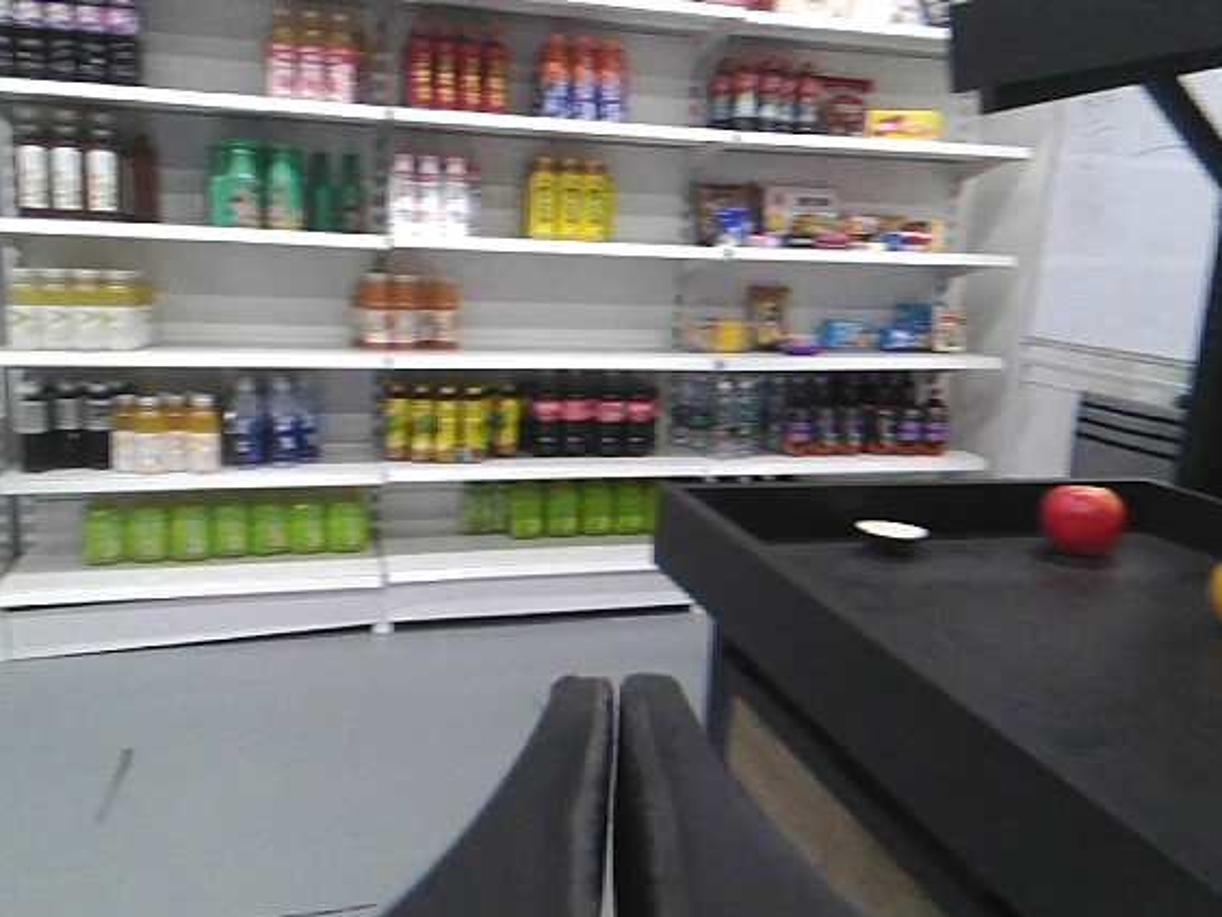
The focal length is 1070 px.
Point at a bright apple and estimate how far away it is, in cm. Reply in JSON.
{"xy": [1080, 514], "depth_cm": 128.4}
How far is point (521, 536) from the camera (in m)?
3.029
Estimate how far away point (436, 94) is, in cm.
264.9
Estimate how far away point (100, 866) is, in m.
1.721
